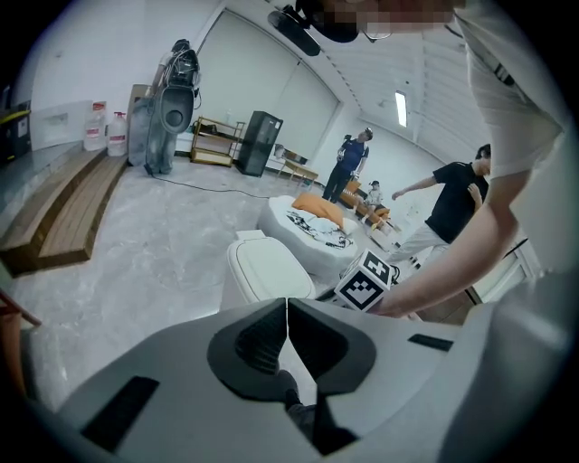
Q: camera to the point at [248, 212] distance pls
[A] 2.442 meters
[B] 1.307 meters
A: B
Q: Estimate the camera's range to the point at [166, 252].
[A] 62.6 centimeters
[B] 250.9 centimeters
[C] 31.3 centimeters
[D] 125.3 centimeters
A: A
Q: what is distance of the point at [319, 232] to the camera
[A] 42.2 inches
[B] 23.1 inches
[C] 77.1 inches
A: A
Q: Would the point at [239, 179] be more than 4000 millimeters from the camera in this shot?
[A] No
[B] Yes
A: A
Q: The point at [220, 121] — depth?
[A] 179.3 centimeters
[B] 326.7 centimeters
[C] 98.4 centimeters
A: A
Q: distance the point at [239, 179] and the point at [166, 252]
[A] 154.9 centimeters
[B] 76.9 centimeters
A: A
